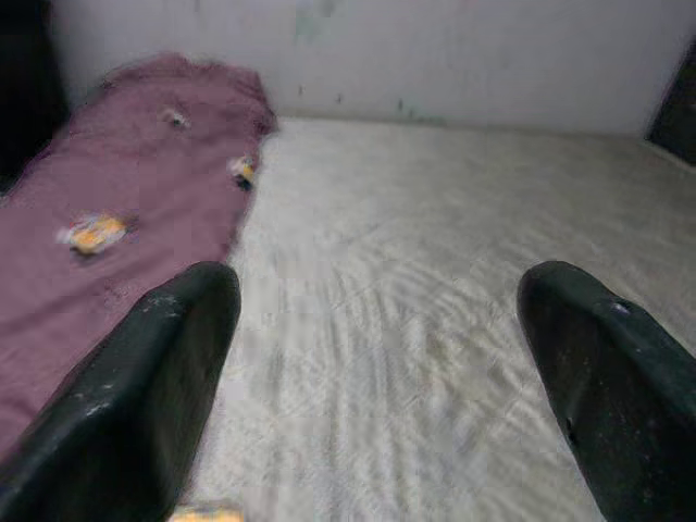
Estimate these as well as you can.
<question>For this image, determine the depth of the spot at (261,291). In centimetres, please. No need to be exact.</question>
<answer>approximately 68 cm</answer>
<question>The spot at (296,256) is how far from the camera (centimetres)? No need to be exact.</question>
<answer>approximately 76 cm</answer>
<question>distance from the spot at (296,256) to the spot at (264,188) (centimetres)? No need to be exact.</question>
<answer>approximately 24 cm</answer>
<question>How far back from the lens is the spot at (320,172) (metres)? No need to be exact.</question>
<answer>approximately 1.02 m</answer>
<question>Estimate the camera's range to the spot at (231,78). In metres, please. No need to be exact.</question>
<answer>approximately 1.18 m</answer>
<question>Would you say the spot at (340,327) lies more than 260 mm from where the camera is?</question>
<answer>yes</answer>
